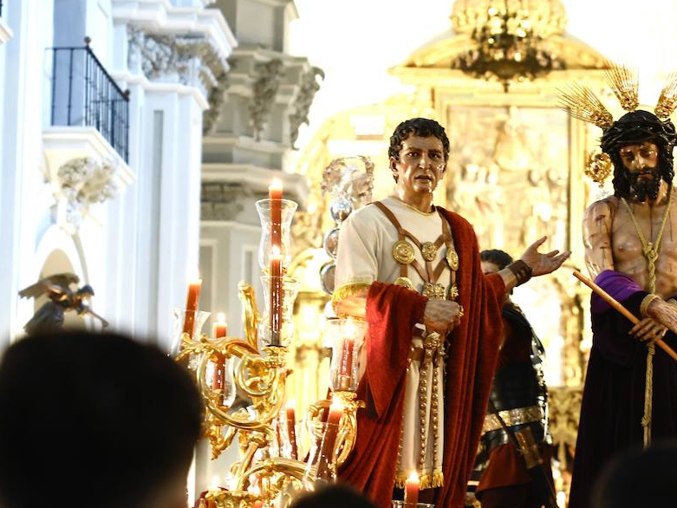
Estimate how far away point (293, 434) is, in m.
8.195
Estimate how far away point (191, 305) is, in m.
6.949
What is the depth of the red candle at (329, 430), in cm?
697.3
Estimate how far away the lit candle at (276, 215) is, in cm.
694.9
